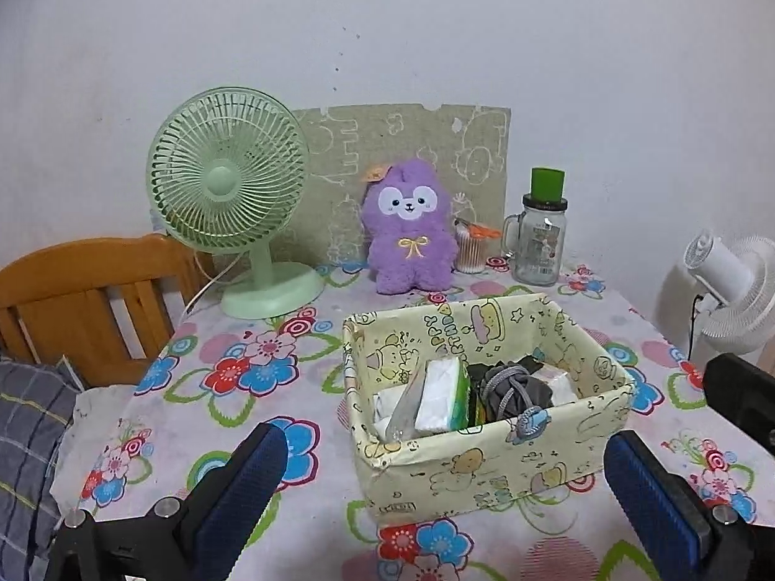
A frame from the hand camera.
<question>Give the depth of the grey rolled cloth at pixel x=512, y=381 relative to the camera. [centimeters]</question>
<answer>About 28.3 cm from the camera.</answer>
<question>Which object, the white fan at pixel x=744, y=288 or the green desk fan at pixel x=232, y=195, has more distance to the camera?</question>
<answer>It would be the white fan.</answer>
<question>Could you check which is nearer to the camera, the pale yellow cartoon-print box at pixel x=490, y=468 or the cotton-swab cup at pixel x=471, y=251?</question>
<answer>The pale yellow cartoon-print box is in front.</answer>
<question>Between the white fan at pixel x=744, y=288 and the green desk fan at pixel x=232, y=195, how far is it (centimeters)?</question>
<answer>I'd say 93.2 cm.</answer>
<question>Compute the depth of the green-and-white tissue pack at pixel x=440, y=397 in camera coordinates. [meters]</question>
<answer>Close to 0.229 m.</answer>
